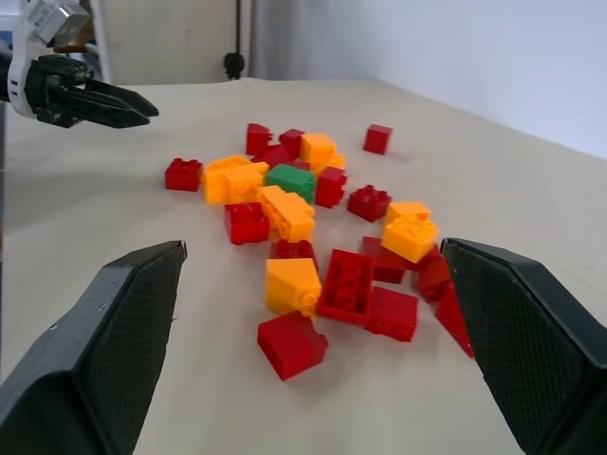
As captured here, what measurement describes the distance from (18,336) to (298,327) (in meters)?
0.154

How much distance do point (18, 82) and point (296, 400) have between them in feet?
1.113

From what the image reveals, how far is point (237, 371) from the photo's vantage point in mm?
202

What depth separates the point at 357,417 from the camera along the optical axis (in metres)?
0.188

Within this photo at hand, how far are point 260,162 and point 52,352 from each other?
1.022 feet

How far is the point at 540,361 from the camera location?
0.212 feet

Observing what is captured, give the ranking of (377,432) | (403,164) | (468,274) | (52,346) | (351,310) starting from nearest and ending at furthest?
(52,346) → (468,274) → (377,432) → (351,310) → (403,164)

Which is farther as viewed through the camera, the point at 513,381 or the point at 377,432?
the point at 377,432

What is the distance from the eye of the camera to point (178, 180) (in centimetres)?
35.0

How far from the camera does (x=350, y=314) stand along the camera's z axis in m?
0.223

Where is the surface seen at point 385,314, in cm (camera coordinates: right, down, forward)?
(5.3, 5.5, 23.1)

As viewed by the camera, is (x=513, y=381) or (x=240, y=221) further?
(x=240, y=221)

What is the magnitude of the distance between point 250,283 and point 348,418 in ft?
0.358

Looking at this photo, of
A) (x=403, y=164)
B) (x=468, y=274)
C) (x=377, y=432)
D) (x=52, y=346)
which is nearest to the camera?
(x=52, y=346)

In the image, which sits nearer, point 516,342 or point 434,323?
point 516,342

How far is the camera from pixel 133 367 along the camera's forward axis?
0.227ft

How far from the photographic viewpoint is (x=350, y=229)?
33.5 cm

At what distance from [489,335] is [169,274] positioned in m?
0.073

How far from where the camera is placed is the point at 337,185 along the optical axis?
1.139 ft

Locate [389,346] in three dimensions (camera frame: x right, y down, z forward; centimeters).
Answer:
(5.5, 7.4, 22.8)

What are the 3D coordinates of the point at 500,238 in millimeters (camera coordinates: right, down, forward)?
(189, 12, 350)

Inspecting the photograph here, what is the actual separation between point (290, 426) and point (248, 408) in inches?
0.89

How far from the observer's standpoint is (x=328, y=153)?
0.416m
